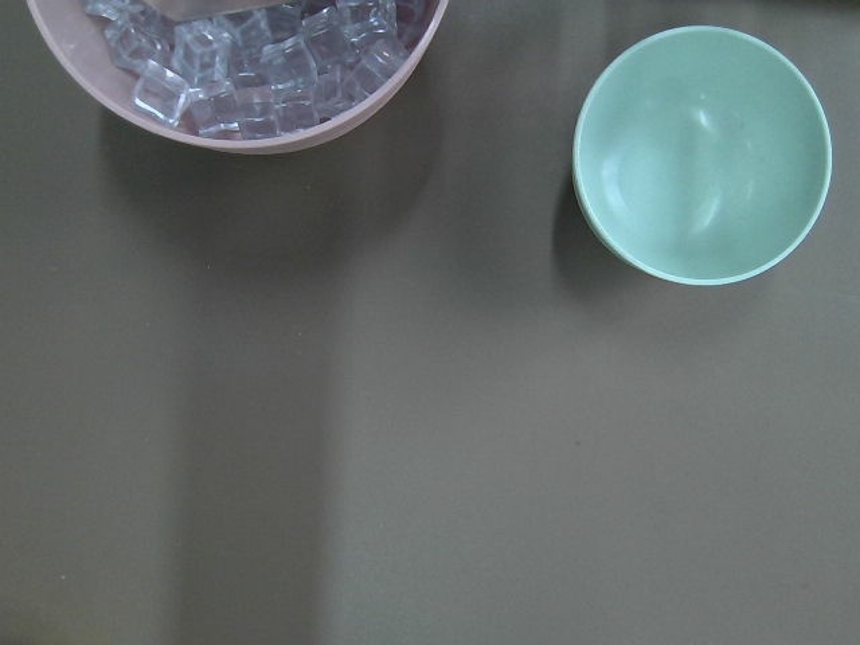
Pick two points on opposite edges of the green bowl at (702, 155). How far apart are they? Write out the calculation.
Actual size ≈ 13.8 cm
Edges: (571, 155), (831, 155)
Size in pixels = 831 - 571 = 260 px
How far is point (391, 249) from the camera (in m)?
0.372
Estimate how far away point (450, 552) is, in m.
0.371
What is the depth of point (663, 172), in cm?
37.0
